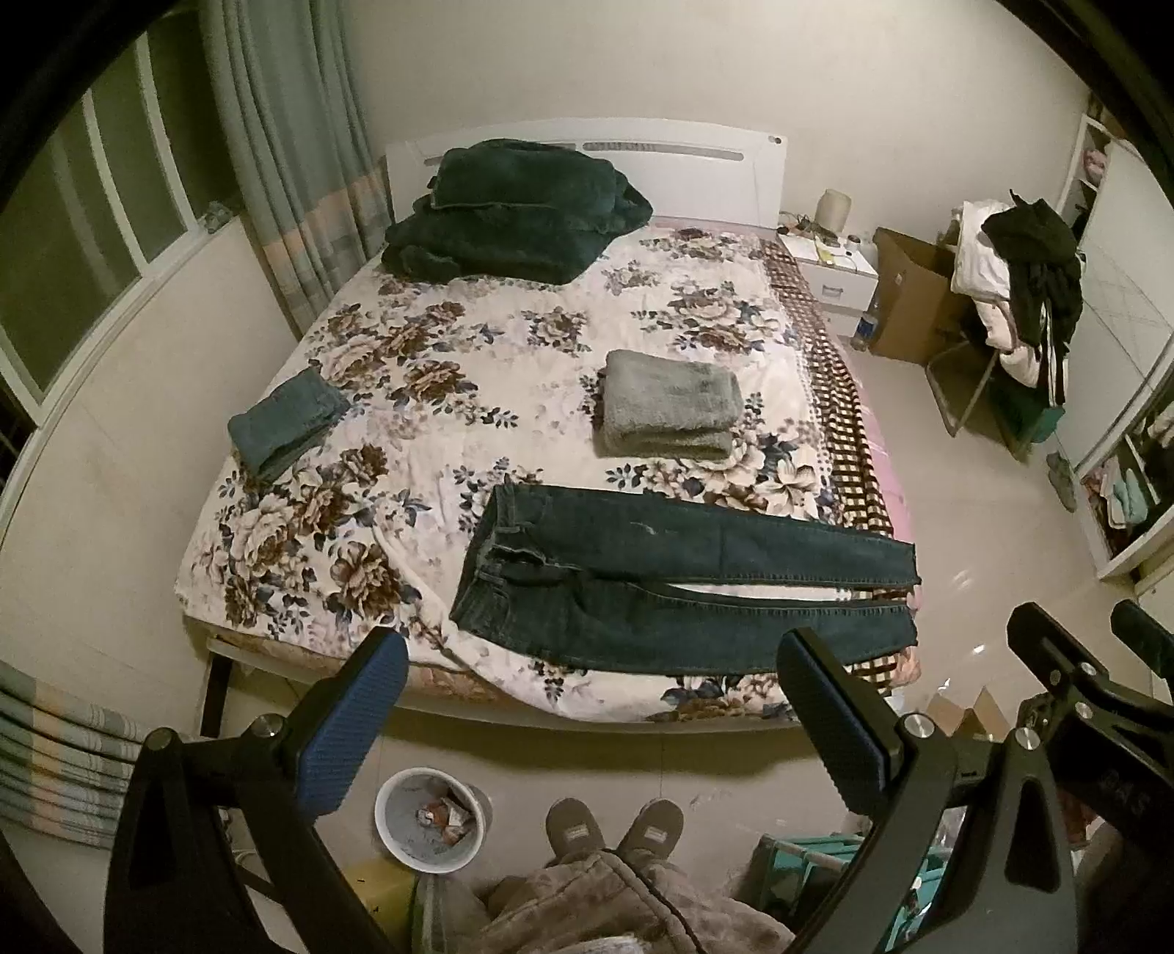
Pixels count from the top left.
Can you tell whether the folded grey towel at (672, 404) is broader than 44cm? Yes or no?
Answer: no
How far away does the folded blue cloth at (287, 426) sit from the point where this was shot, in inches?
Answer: 37.6in
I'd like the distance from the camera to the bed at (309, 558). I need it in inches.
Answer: 33.1in
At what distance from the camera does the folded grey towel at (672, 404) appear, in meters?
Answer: 0.928m
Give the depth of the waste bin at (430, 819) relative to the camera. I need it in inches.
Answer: 34.2in
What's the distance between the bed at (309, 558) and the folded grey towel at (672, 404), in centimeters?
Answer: 86.2cm
